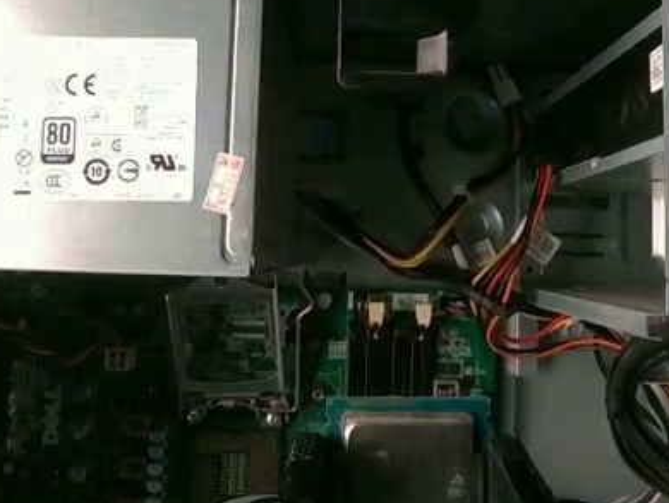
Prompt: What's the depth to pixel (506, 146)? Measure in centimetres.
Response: Roughly 32.1 centimetres.

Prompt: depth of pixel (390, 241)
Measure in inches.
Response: Around 12.8 inches.

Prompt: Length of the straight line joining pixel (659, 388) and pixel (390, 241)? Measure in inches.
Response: About 5.3 inches, straight-line.

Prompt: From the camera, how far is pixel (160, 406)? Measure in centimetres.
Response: 31.4 centimetres.

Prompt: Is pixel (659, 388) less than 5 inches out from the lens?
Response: no

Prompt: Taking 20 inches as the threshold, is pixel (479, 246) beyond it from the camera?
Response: no

